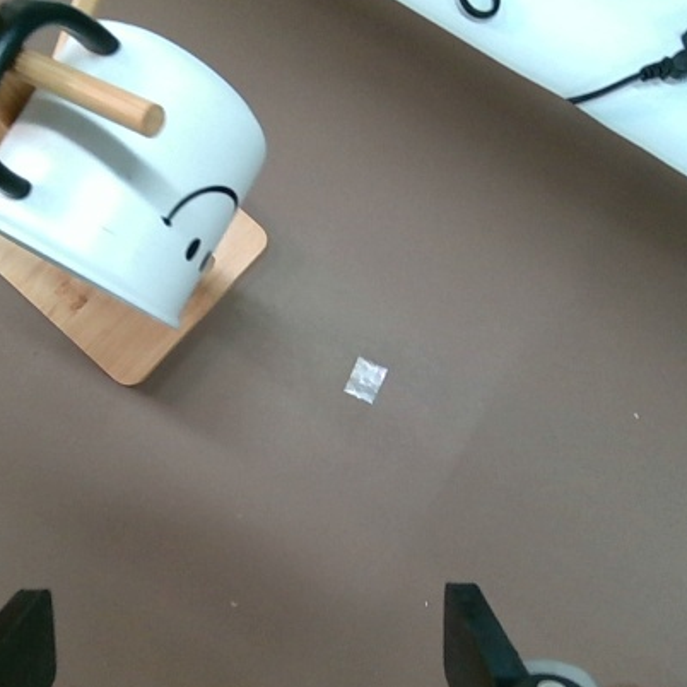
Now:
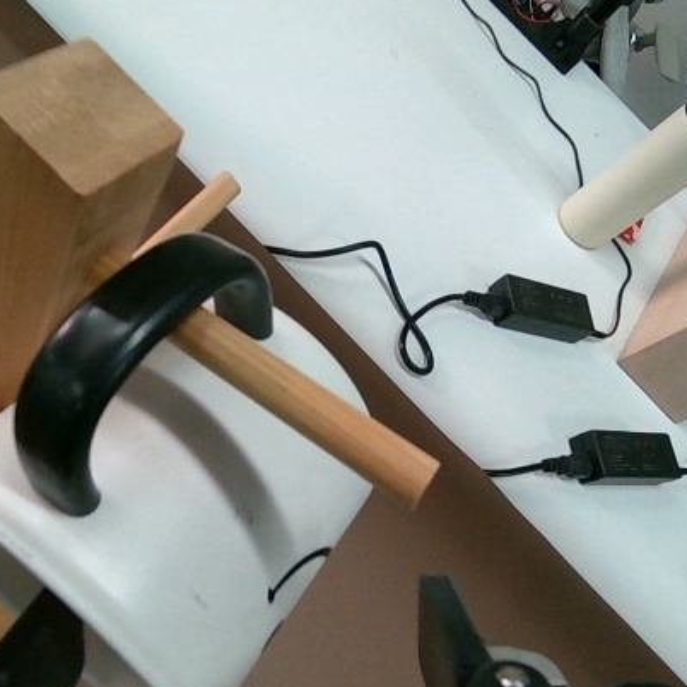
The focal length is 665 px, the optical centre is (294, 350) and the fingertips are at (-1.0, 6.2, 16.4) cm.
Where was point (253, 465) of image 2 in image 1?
[122, 143]
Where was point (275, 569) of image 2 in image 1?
[164, 205]
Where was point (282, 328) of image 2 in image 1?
[132, 41]
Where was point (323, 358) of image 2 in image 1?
[173, 53]
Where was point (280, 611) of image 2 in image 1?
[184, 231]
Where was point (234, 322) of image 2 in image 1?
[86, 48]
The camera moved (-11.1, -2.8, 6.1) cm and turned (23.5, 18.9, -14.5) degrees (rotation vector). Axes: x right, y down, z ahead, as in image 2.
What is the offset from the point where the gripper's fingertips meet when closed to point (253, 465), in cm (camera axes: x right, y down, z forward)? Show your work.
Same point in image 1: (122, 143)
Lens distortion: small
With the camera's turn undone = (122, 143) rotated by (-23.5, -18.9, 14.5) degrees = (-95, 344)
Disparity in x = -95 − 253 = -348 px
Pixels from centre = -95 − 294 = -389 px
Depth = (focal length × move right − pixels from centre × move ahead) / disparity = (665 × (-11.1) − (-389) × 6.1) / (-348) = (-7381.5 − (-2372.9)) / (-348) = -5008.6 / (-348) = 14.4 cm
Right of the camera = (x − centre x) × depth / focal length = (253 − 294) × 14.4 / 665 = -0.9 cm
Down from the camera = (y − centre y) × depth / focal length = (465 − 350) × 14.4 / 665 = 2.5 cm
From the fingertips = (right, down, depth) − fingertips = (-0.9, 2.5, 14.4) − (-1.0, 6.2, 16.4) = (0.1, -3.7, -2.0) cm
Between the fingers? no
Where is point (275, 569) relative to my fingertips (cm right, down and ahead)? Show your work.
Same point in image 1: (164, 205)
Lens distortion: small
With the camera's turn undone = (164, 205) rotated by (-23.5, -18.9, 14.5) degrees = (-75, 419)
Disparity in x = -75 − 275 = -350 px
Pixels from centre = -75 − 294 = -369 px
Depth = (focal length × move right − pixels from centre × move ahead) / disparity = (665 × (-11.1) − (-369) × 6.1) / (-350) = (-7381.5 − (-2250.9)) / (-350) = -5130.6 / (-350) = 14.7 cm
Right of the camera = (x − centre x) × depth / focal length = (275 − 294) × 14.7 / 665 = -0.4 cm
Down from the camera = (y − centre y) × depth / focal length = (569 − 350) × 14.7 / 665 = 4.8 cm
From the fingertips = (right, down, depth) − fingertips = (-0.4, 4.8, 14.7) − (-1.0, 6.2, 16.4) = (0.6, -1.4, -1.7) cm
Between the fingers? maybe
